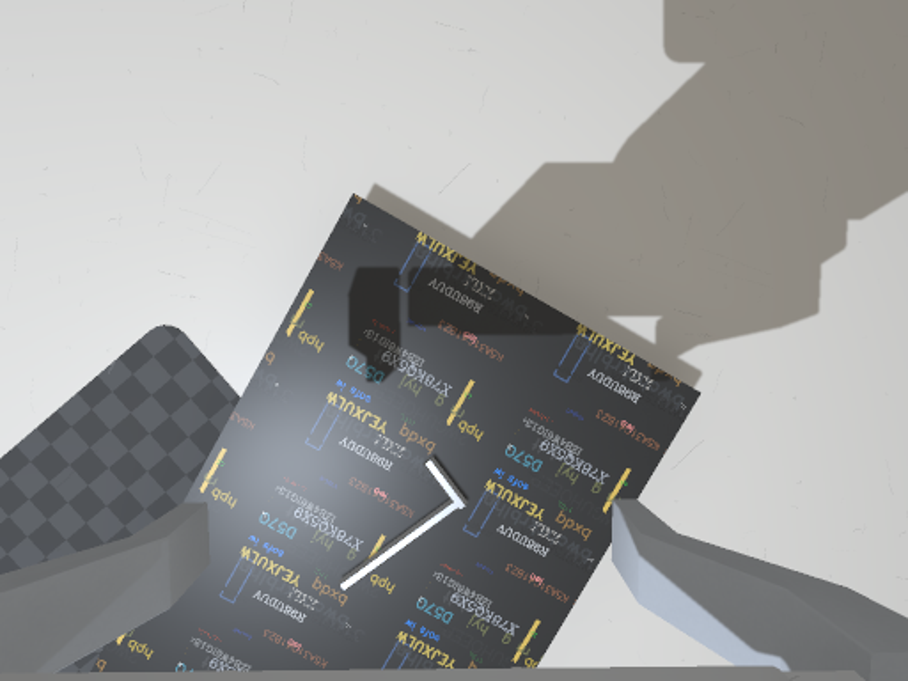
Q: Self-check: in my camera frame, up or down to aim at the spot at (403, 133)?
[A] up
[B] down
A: A
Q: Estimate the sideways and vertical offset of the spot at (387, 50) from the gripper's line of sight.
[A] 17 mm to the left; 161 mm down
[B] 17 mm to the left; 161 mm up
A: B
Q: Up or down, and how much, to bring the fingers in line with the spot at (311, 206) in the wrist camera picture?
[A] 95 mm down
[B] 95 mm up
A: B
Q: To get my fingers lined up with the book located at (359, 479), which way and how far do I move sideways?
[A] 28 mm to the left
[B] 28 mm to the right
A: A
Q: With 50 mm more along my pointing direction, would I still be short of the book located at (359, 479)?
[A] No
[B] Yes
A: B
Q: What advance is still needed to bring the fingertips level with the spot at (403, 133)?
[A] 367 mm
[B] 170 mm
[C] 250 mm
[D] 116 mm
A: D
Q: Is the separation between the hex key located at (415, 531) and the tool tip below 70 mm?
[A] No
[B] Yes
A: A
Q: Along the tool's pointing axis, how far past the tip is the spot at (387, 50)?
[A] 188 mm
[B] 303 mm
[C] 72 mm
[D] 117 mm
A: D
